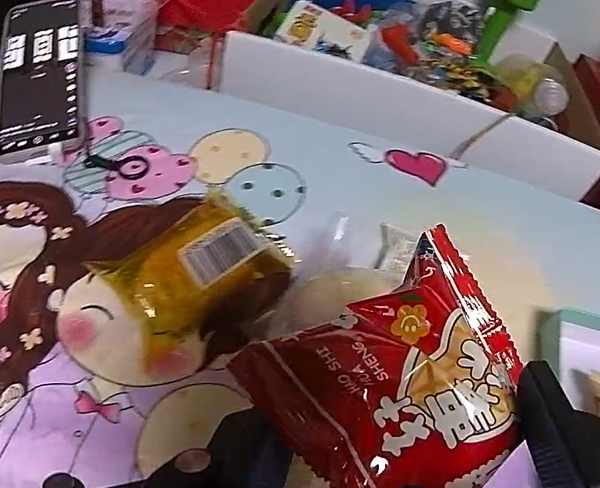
Query: Give the pixel coordinates of a white box.
Result: (410, 106)
Query: Point to a red snack bag.
Result: (410, 399)
